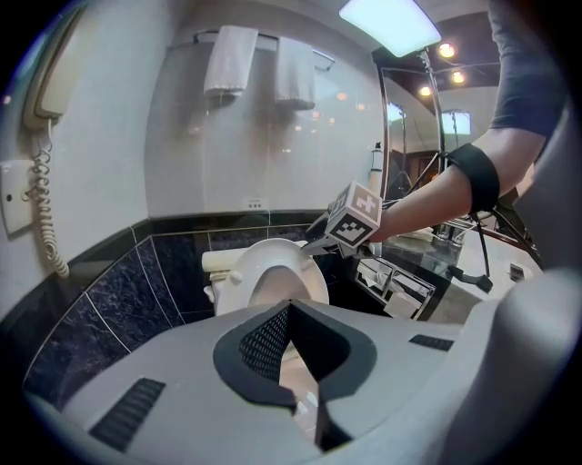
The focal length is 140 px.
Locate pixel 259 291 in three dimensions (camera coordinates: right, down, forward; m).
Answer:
(-0.082, 0.183, 0.381)

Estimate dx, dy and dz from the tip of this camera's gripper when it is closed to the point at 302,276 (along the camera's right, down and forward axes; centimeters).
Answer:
(3.7, 8.9, 29.7)

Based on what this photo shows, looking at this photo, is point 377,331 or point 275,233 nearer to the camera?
point 377,331

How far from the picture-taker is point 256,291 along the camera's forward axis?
1.242ft

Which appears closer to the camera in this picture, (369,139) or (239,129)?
(239,129)

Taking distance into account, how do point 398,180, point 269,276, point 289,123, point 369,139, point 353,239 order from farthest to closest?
point 398,180 > point 369,139 > point 289,123 > point 269,276 > point 353,239

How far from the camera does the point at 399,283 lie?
38.6 centimetres

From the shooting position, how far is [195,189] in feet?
1.362

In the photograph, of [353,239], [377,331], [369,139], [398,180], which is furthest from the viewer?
[398,180]

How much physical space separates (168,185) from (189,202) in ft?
0.315

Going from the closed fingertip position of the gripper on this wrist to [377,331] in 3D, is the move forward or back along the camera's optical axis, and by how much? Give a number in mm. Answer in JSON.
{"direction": "back", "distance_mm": 57}

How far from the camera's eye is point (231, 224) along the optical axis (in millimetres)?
497

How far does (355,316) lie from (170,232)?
1.924ft

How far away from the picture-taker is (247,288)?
0.335 m

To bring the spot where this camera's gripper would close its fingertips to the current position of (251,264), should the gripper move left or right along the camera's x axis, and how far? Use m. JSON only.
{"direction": "left", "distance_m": 0.106}

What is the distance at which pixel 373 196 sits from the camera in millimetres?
202

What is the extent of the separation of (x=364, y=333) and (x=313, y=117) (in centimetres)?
68.4

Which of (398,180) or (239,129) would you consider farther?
(398,180)

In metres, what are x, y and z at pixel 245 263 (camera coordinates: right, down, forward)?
(-0.111, 0.090, 0.355)

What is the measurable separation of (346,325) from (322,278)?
0.388m

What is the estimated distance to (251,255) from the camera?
14.16 inches

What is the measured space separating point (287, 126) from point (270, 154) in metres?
0.138

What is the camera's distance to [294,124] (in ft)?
1.528

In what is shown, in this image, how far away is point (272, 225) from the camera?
55.9 centimetres

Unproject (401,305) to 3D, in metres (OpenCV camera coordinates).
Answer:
(0.404, 0.269, 0.369)

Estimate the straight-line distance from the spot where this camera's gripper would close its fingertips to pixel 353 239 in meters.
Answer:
0.157

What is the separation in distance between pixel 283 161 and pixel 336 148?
0.277 metres
